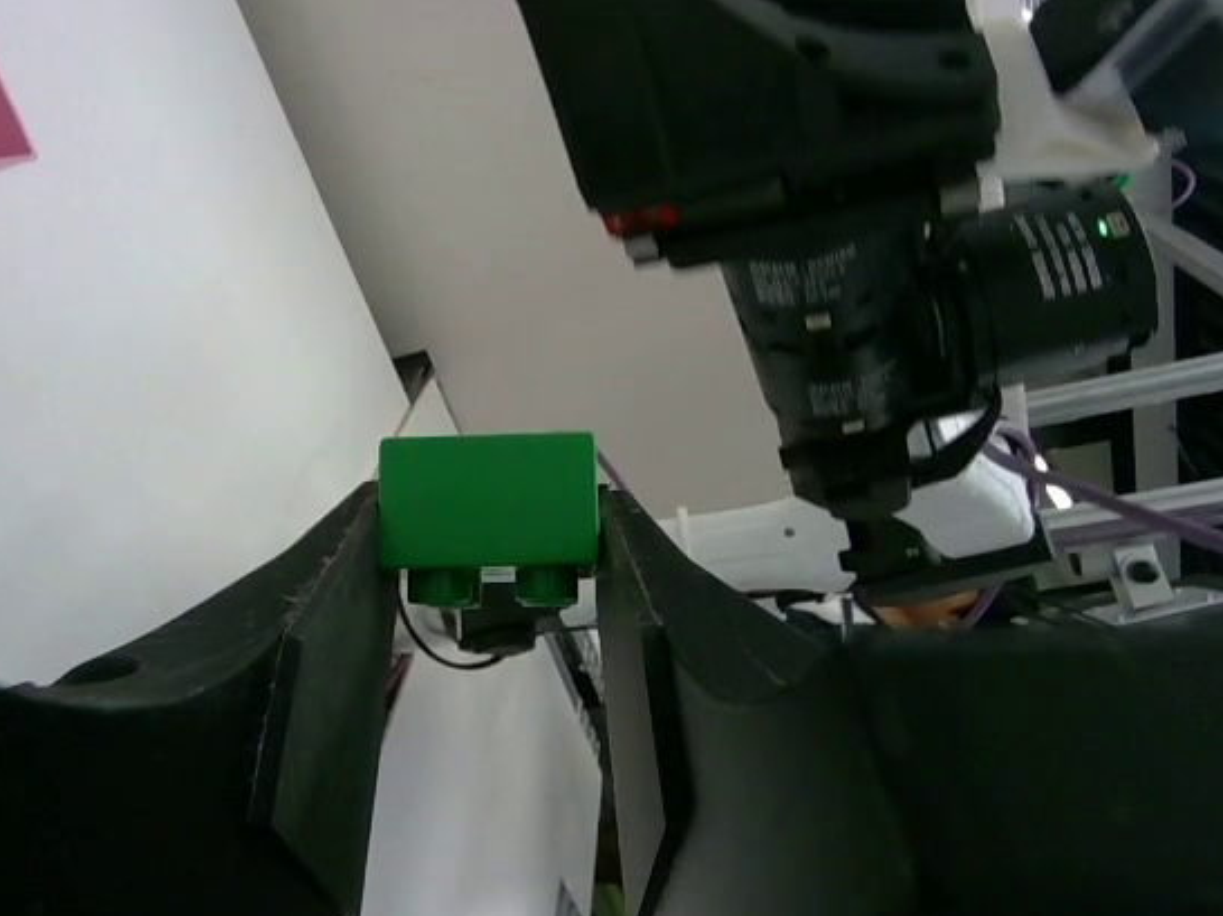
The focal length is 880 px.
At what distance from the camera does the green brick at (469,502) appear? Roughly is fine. The green brick at (469,502) sits about 5 in away.
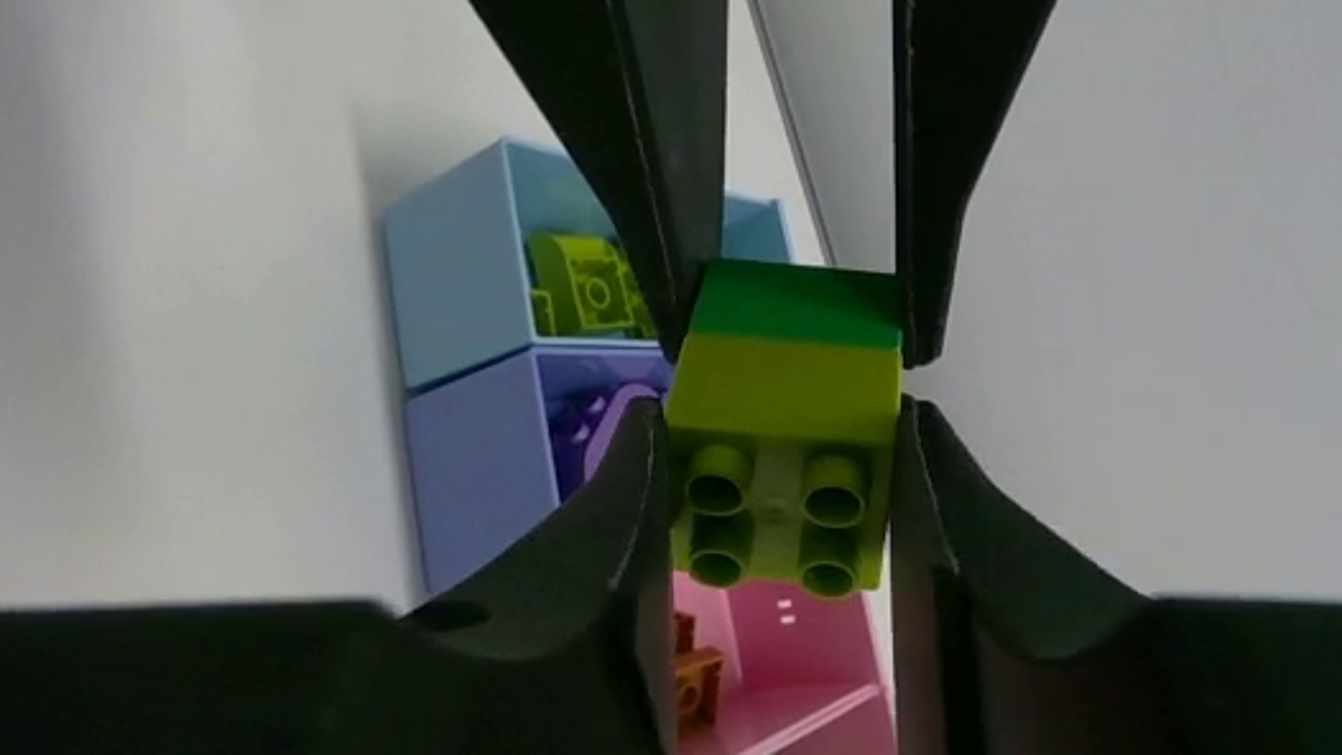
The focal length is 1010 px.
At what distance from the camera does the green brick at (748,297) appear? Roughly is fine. The green brick at (748,297) sits about 6 in away.
